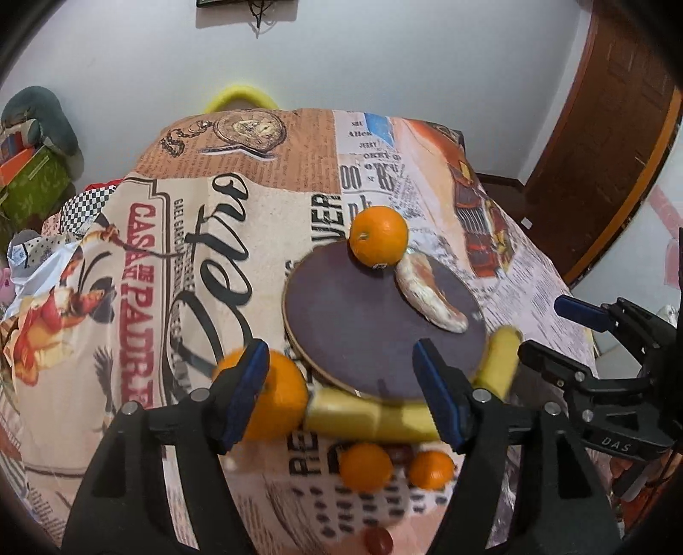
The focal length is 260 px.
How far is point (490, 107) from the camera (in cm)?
118.7
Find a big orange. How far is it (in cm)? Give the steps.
Location: (378, 234)
Endpoints: (378, 205), (378, 267)
Size in pixels = 267 - 205 = 62 px
Real size ≈ 6.3 cm
Distance from the camera = focal length × real size / size in pixels = 260 × 6.3 / 62 = 26.4 cm
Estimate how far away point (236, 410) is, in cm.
6.8
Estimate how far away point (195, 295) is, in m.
0.210
